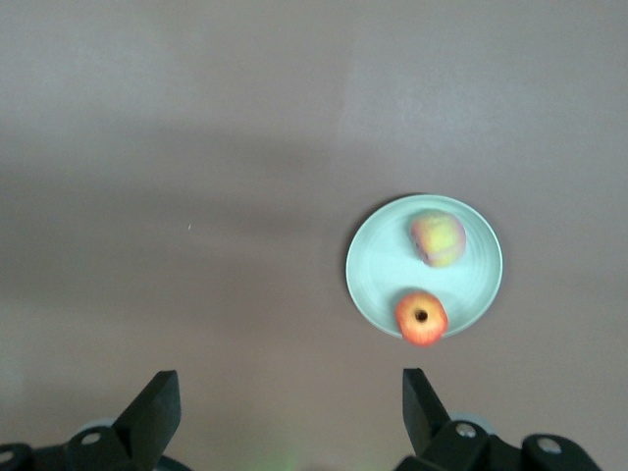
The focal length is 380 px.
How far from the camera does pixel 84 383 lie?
0.724m

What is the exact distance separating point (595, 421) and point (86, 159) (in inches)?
36.32

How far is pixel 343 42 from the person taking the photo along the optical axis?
0.508m

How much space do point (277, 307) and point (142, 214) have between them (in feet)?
0.871

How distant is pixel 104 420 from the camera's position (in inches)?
29.25

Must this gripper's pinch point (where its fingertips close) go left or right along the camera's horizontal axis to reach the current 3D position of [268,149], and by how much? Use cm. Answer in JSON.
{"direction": "left", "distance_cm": 6.0}

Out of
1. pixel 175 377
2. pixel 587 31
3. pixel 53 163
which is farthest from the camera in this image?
pixel 53 163

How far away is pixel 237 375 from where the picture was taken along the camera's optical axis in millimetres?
675

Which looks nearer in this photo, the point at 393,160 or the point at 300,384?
the point at 393,160

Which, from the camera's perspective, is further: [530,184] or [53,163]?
[53,163]

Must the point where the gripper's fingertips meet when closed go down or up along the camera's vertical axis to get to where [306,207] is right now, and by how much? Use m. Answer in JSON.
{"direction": "up", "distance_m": 0.104}

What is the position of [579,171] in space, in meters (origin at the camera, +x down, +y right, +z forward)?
(-0.090, 0.361, 0.516)

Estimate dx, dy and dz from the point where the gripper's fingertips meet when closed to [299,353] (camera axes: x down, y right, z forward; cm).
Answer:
(14.0, -1.8, 48.4)

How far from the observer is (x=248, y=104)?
21.49 inches

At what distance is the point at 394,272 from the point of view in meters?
0.582

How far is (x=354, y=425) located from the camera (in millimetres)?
675

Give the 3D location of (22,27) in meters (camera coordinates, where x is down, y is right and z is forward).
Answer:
(-0.307, -0.432, 0.555)

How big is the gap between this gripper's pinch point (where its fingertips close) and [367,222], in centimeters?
40.7

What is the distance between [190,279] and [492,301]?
48.4 centimetres

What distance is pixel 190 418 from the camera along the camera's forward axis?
2.348 ft

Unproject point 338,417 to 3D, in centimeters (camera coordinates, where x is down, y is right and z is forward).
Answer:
(32.2, 3.9, 67.4)

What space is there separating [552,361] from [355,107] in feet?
1.640

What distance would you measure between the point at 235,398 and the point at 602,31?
779 millimetres

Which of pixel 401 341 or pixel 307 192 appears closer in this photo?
pixel 307 192

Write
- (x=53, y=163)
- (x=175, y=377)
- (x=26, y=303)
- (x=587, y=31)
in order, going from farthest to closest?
(x=26, y=303), (x=53, y=163), (x=587, y=31), (x=175, y=377)

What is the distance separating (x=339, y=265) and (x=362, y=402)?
257mm

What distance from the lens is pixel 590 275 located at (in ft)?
1.811
